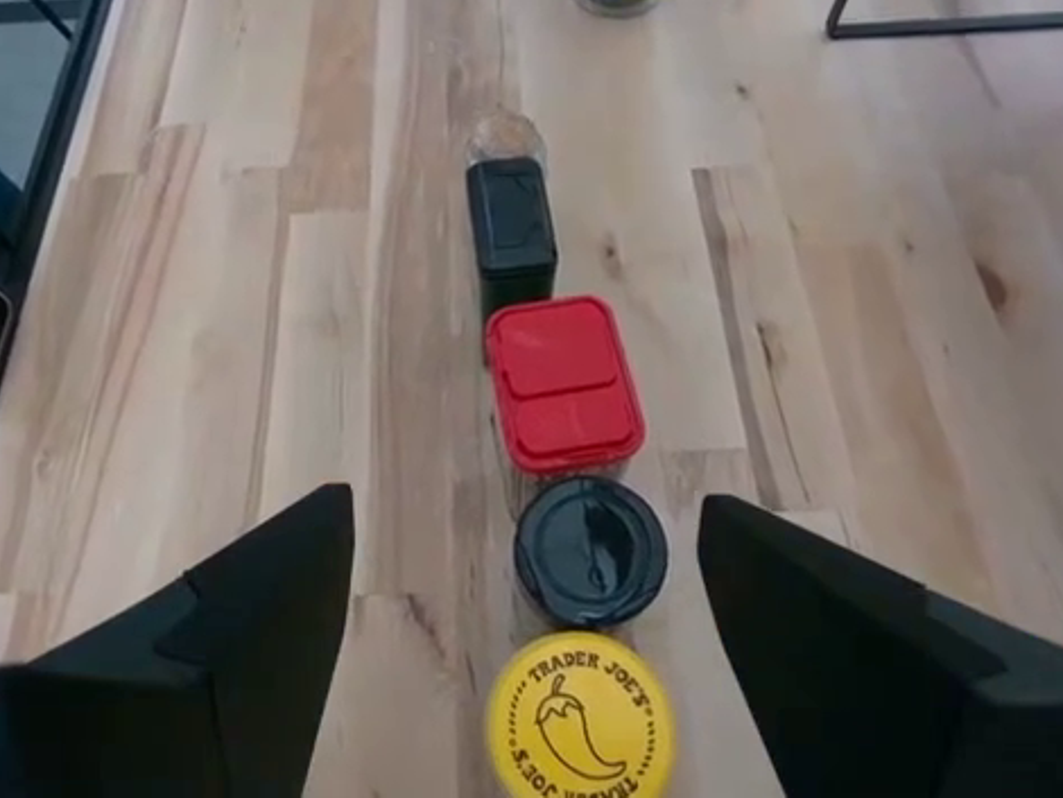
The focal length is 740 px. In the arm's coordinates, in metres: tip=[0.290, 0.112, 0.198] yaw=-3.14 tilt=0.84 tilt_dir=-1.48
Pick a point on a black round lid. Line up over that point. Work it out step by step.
Black round lid: pixel (591, 557)
Where the gripper would land: (535, 633)
Offset right in the picture ≈ 0.017 m
Offset up in the picture ≈ 0.022 m
Picture right, in the arm's axes = (cos(yaw), sin(yaw)) = (cos(-3.14), sin(-3.14)) = (-1.000, -0.002)
Picture up, in the arm's axes = (-sin(yaw), cos(yaw)) = (0.002, -1.000)
Move = offset right × picture right + offset up × picture up = 0.017 × (-1.000, -0.002) + 0.022 × (0.002, -1.000) = (-0.017, -0.022) m
Target = tip + move = (0.290, 0.112) + (-0.017, -0.022) = (0.273, 0.090) m
Distance to move = √((-0.017)² + (-0.022)²) = 0.028 m
Lined up to begin with (within 0.02 m)? 0.028 ≥ 0.02, so no
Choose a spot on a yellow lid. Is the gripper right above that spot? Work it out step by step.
Yellow lid: pixel (582, 726)
Where the gripper would land: (535, 633)
Offset right in the picture ≈ 0.011 m
Offset up in the picture ≈ -0.023 m
Picture right, in the arm's axes = (cos(yaw), sin(yaw)) = (cos(-3.14), sin(-3.14)) = (-1.000, -0.002)
Picture up, in the arm's axes = (-sin(yaw), cos(yaw)) = (0.002, -1.000)
Move = offset right × picture right + offset up × picture up = 0.011 × (-1.000, -0.002) + (-0.023) × (0.002, -1.000) = (-0.011, 0.023) m
Target = tip + move = (0.290, 0.112) + (-0.011, 0.023) = (0.279, 0.135) m
Distance to move = √((-0.011)² + 0.023²) = 0.025 m
Lined up (within 0.02 m)? 0.025 ≥ 0.02, so no
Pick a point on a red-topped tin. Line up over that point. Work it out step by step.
Red-topped tin: pixel (566, 403)
Where the gripper would land: (535, 633)
Offset right in the picture ≈ 0.014 m
Offset up in the picture ≈ 0.082 m
Picture right, in the arm's axes = (cos(yaw), sin(yaw)) = (cos(-3.14), sin(-3.14)) = (-1.000, -0.002)
Picture up, in the arm's axes = (-sin(yaw), cos(yaw)) = (0.002, -1.000)
Move = offset right × picture right + offset up × picture up = 0.014 × (-1.000, -0.002) + 0.082 × (0.002, -1.000) = (-0.014, -0.082) m
Target = tip + move = (0.290, 0.112) + (-0.014, -0.082) = (0.276, 0.030) m
Distance to move = √((-0.014)² + (-0.082)²) = 0.083 m
Lined up to begin with (within 0.02 m)? 0.083 ≥ 0.02, so no
